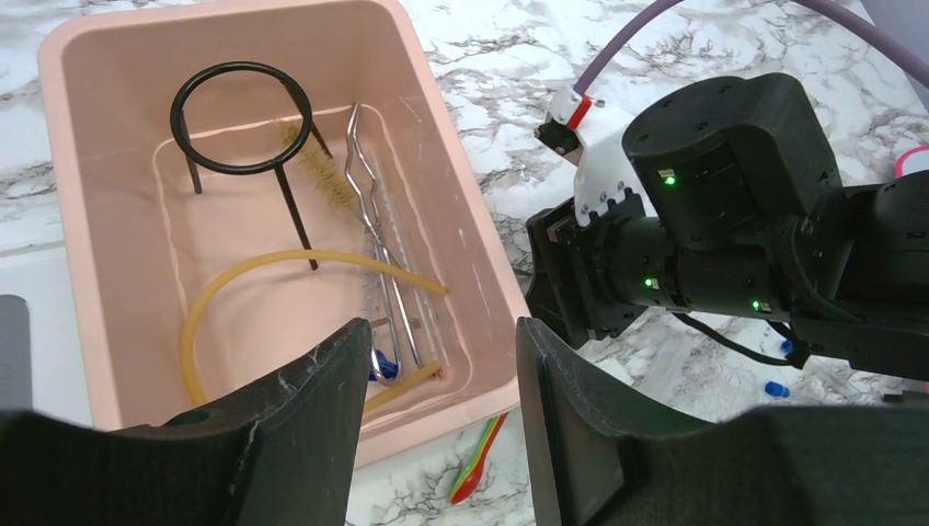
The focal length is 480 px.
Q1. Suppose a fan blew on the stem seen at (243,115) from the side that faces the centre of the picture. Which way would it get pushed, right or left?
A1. Left

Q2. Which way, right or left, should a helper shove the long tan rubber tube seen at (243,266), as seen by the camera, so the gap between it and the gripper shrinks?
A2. Right

